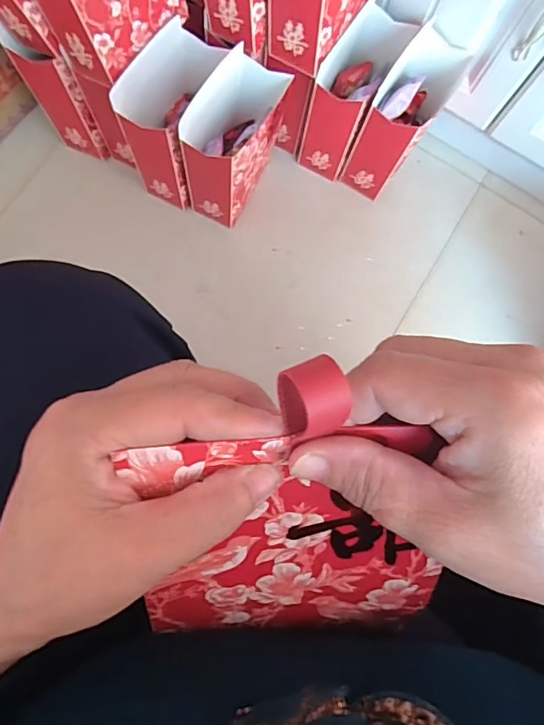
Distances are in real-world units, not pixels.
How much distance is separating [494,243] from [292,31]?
45.9 centimetres

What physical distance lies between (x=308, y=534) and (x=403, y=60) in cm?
69.9

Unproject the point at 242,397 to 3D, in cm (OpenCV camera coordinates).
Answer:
(-1.1, 1.3, 18.3)

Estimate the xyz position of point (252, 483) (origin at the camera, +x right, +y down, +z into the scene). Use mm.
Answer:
(-7, 43, 176)

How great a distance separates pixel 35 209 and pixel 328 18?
1.663 feet

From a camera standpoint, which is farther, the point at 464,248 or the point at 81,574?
the point at 464,248

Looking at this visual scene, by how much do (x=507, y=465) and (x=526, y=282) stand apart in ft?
2.47

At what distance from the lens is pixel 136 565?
15.9cm

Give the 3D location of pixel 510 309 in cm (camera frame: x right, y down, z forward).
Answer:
(37.8, -8.4, 78.0)

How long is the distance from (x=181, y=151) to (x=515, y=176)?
1.782 ft

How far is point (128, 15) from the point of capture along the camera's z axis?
52.8cm

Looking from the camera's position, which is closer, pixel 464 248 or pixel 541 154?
pixel 541 154

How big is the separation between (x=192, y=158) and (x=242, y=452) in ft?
1.81

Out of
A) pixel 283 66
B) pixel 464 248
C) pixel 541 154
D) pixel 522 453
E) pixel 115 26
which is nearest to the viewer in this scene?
pixel 522 453

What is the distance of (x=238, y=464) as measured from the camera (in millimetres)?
178

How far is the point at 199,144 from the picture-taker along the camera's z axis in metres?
0.64

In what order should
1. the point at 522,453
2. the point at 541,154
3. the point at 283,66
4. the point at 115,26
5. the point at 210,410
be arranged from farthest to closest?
1. the point at 541,154
2. the point at 283,66
3. the point at 115,26
4. the point at 210,410
5. the point at 522,453

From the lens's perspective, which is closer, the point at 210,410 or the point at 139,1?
the point at 210,410

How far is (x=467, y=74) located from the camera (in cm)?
66.2

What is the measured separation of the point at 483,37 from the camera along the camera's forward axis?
2.016ft

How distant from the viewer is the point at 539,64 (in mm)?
605

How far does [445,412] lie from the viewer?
0.15 m

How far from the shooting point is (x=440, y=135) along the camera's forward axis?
0.81m
